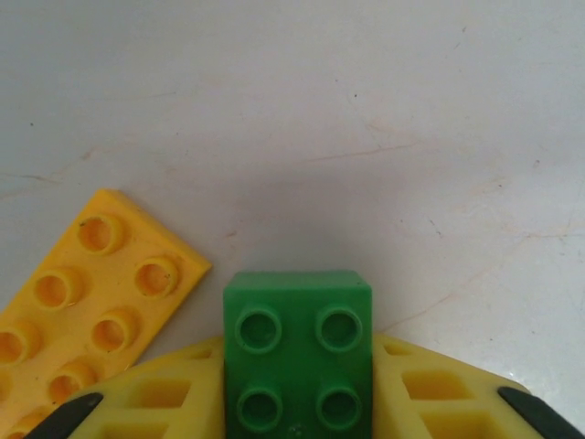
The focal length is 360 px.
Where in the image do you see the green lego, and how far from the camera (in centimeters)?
[297,351], 7.5 centimeters

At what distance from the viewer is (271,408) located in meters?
0.075

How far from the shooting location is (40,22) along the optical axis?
0.299 ft

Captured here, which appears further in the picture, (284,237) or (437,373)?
(284,237)

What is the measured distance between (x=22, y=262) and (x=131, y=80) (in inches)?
2.18

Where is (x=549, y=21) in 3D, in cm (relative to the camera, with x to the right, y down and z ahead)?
(6.8, -5.2, 9.4)

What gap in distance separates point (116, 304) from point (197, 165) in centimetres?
3.9

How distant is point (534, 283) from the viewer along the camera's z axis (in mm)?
96

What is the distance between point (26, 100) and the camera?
3.61 inches

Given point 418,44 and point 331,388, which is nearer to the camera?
point 331,388

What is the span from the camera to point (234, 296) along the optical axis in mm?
75

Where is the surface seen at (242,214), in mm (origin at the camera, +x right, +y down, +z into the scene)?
(-13, -1, 94)

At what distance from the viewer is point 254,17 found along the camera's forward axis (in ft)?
0.303

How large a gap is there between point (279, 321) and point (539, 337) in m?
0.075

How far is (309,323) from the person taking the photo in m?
0.076

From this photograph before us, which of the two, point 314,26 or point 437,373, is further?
point 314,26

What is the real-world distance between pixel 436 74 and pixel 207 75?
6.0cm

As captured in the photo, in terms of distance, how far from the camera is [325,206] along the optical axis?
94 millimetres

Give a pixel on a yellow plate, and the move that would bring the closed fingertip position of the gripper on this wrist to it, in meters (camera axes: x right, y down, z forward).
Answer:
(83, 303), offset (-0.050, -0.015, -0.011)
